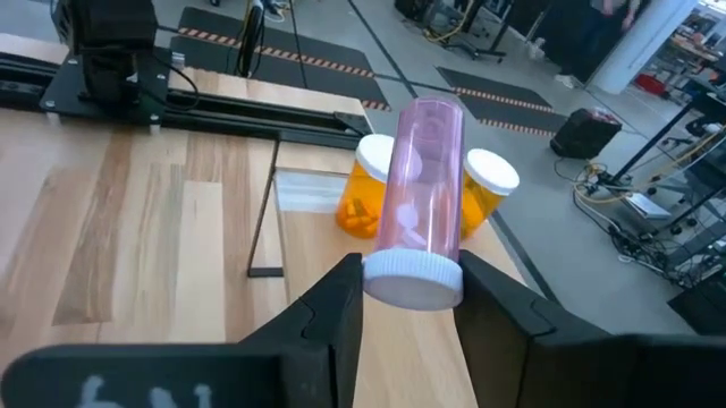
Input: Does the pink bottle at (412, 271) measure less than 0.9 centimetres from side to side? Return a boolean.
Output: False
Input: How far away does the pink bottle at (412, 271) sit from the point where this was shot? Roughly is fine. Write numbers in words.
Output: Nine centimetres.
